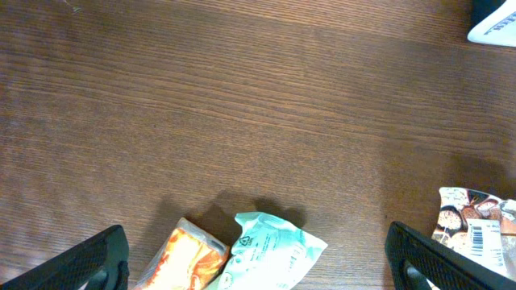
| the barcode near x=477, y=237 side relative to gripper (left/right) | Right. |
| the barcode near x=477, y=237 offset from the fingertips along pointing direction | 10.3 centimetres. |
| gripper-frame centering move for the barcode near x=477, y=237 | Right 19.7 centimetres; down 10.5 centimetres. |
